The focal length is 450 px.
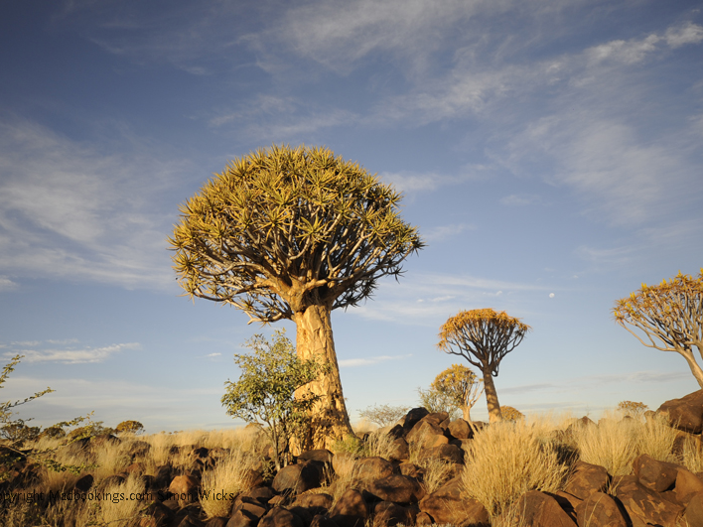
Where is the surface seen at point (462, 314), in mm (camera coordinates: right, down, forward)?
(5137, 2357, 21178)

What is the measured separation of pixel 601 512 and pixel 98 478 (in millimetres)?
8930

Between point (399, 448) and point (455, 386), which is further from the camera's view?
point (455, 386)

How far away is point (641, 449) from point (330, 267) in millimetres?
7629

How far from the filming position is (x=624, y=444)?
8.13m

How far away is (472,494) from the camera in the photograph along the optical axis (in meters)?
6.34

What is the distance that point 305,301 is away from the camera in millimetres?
11971

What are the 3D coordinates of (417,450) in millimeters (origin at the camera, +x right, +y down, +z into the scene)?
(1440, 4101, 9967)

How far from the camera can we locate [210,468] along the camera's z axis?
999 centimetres

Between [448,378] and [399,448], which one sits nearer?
[399,448]

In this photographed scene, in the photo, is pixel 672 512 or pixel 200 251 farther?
pixel 200 251

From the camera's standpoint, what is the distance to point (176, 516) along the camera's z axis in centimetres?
718

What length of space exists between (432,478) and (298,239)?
22.8 feet

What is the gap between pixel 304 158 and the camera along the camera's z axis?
12.7 meters

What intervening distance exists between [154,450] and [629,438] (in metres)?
11.2

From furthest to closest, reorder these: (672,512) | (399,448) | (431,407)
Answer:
(431,407)
(399,448)
(672,512)

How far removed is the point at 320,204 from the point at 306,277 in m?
2.09

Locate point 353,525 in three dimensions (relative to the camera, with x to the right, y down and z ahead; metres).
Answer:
(0.03, 3.43, 5.93)

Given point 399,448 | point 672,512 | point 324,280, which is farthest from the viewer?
point 324,280

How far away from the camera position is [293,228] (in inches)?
447

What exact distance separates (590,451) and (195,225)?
989 cm

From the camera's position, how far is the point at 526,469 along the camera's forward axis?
6682 mm

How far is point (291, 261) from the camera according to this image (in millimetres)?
11497
